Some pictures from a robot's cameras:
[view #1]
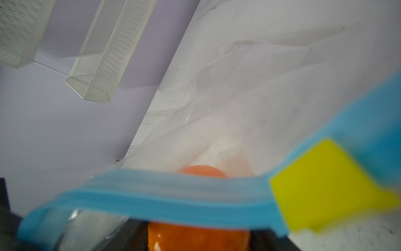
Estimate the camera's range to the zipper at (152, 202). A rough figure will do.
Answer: 7cm, roughly.
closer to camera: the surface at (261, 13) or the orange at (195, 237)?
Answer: Going with the orange at (195, 237).
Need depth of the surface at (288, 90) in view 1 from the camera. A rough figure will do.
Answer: Maybe 20cm.
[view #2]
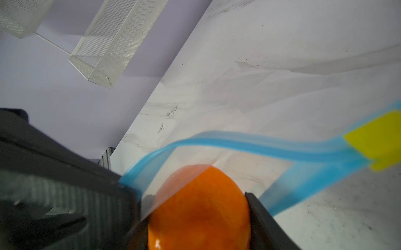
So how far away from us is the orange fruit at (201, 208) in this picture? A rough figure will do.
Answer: About 7cm.
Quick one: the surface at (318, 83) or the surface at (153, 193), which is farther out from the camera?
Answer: The surface at (318, 83) is farther.
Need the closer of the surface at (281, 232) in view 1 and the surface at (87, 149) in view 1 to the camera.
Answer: The surface at (281, 232) in view 1, it seems.
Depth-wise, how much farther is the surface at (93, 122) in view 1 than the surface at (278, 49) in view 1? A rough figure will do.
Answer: Roughly 27cm.
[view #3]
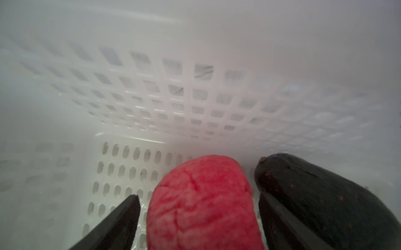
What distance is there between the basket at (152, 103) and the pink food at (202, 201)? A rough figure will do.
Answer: Around 5cm, point to point.
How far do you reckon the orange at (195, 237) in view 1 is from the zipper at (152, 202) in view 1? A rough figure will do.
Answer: I'd say 3cm.
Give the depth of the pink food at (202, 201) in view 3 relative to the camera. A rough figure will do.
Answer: About 6cm.
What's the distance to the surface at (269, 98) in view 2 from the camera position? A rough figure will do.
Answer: I'd say 24cm.
